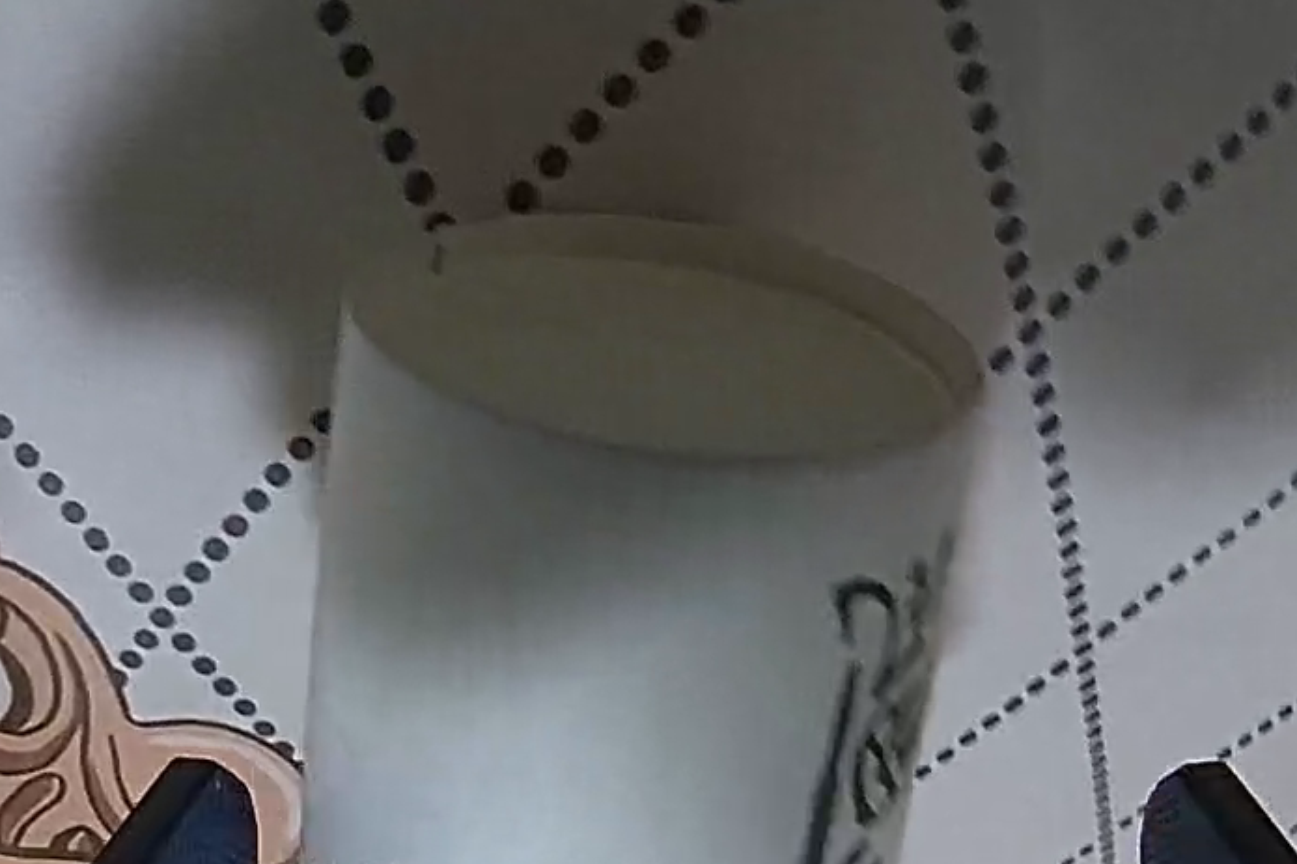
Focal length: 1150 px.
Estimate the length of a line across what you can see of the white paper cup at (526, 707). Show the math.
True size: about 5.3 cm
Opposite edges: (312, 674), (911, 769)
Apparent size = sqrt((911 - 312)^2 + (769 - 674)^2) = 606 px
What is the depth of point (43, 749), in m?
0.151
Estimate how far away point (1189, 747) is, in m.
0.205
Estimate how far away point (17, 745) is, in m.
0.149
